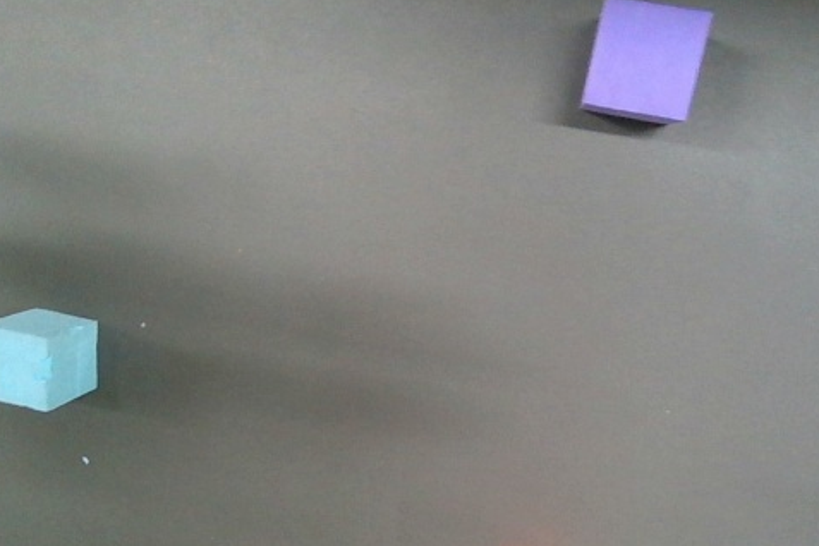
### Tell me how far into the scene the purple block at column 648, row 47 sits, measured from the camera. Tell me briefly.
Around 38.4 cm.

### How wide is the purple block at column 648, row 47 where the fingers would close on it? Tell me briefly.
The purple block at column 648, row 47: about 6.2 cm.

